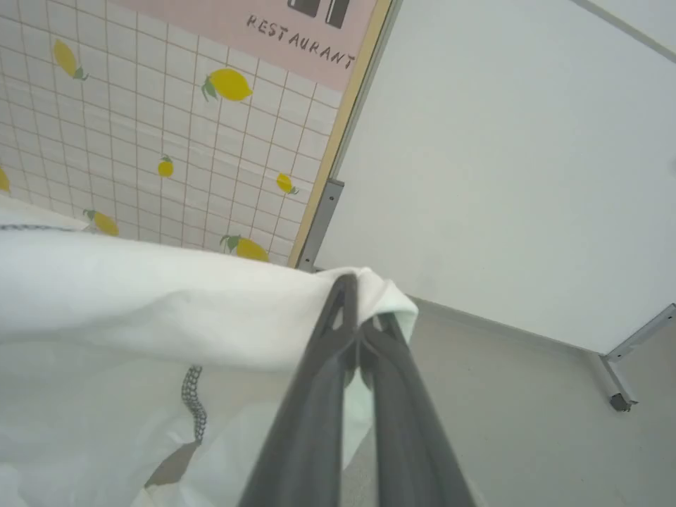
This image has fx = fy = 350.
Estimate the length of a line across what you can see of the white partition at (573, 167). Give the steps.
Physical span: about 86.3 cm
Edge pixels: (522, 329), (618, 29)
Span in pixels = sqrt((618 - 522)^2 + (329 - 29)^2) = 315 px
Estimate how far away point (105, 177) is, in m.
0.713
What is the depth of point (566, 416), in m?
1.050
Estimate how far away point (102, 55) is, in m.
0.570
